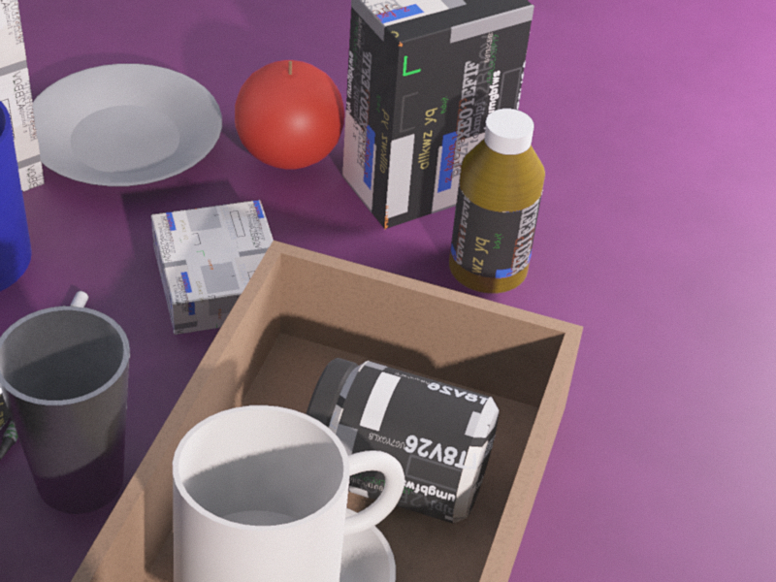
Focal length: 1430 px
<question>does the cup at (77, 429) exceed 0.3 m in distance from the camera
Answer yes or no.</question>
<answer>Yes</answer>
<question>Does the plate at (125, 124) or the spot at pixel (355, 478) sit farther from the camera? Answer in a sentence.</question>
<answer>That would be the plate at (125, 124).</answer>
<question>Looking at this photo, what's the depth of the jar at (410, 431)? Tell me briefly.</question>
<answer>Looks like 0.792 m.</answer>
<question>Depth reading at the box at (426, 95)? Tell me briefly.</question>
<answer>About 0.947 m.</answer>
<question>Is the spot at pixel (247, 529) nearer than 1.5 m to the camera or not? Answer yes or no.</question>
<answer>Yes</answer>
<question>What distance separates the spot at pixel (64, 224) from the camera? Tell me briefly.</question>
<answer>1.001 m from the camera.</answer>
